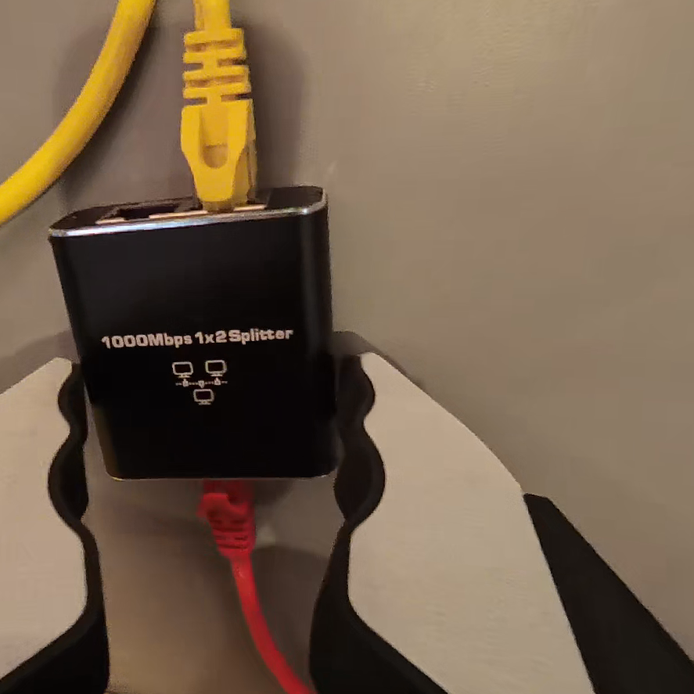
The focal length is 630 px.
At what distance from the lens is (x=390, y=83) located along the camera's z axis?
12.6cm

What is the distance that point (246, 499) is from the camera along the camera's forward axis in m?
0.147

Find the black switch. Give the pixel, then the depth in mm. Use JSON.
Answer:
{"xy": [203, 345], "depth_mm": 121}

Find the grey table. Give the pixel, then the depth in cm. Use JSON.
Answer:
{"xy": [609, 142], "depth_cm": 13.3}

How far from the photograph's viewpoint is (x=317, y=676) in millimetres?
76

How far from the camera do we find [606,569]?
0.085 m

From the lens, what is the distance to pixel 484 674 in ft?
0.222

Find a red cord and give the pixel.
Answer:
(227, 520)
